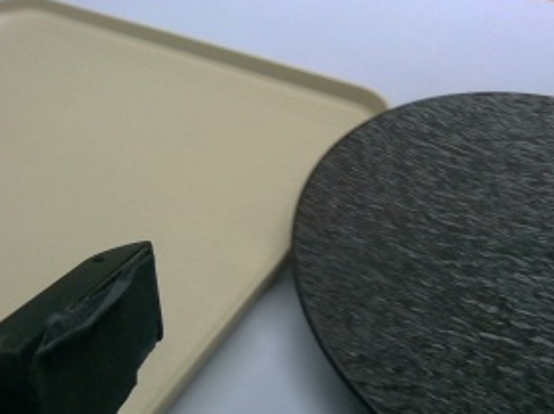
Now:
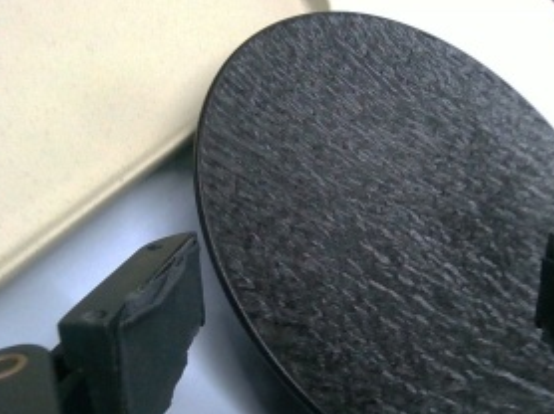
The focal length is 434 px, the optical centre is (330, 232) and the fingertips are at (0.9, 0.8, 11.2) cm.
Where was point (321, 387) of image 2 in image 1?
out of view
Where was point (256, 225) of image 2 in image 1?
[354, 306]
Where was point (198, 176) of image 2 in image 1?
[297, 277]
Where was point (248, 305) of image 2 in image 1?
[356, 375]
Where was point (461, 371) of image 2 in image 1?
out of view
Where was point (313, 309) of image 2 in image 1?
[423, 370]
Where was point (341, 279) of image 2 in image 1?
[448, 337]
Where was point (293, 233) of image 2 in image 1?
[392, 305]
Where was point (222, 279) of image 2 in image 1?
[328, 356]
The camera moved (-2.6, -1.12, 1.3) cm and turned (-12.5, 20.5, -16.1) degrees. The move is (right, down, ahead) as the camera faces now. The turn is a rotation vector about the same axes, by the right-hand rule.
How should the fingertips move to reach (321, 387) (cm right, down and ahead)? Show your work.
Same point in image 1: out of view, so can't triangulate
Estimated depth ≈ 12.0 cm
Right of the camera = (x - centre x) * depth / focal length = (321 - 330) * 12.0 / 434 = -0.2 cm
Down from the camera = (y - centre y) * depth / focal length = (387 - 232) * 12.0 / 434 = 4.3 cm
Offset = (right, down, depth) - fingertips = (-0.2, 4.3, 12.0) - (0.9, 0.8, 11.2) = (-1.1, 3.5, 0.8) cm
Between the fingers? no
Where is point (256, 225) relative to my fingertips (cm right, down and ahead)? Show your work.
Same point in image 1: (354, 306)
Lens distortion: small
With the camera's turn undone = (354, 306) rotated by (12.5, -20.5, 16.1) degrees = (188, 193)
Shift in x = 188 - 256 = -68 px
Pixels from centre = 188 - 330 = -142 px
Depth = (focal length * move right - pixels from centre * move ahead) / shift = (434 * (-2.6) - (-142) * 1.3) / (-68) = (-1128.4 - (-184.6)) / (-68) = -943.8 / (-68) = 13.9 cm
Right of the camera = (x - centre x) * depth / focal length = (256 - 330) * 13.9 / 434 = -2.4 cm
Down from the camera = (y - centre y) * depth / focal length = (225 - 232) * 13.9 / 434 = -0.2 cm
Offset = (right, down, depth) - fingertips = (-2.4, -0.2, 13.9) - (0.9, 0.8, 11.2) = (-3.3, -1.0, 2.7) cm
Between the fingers? no
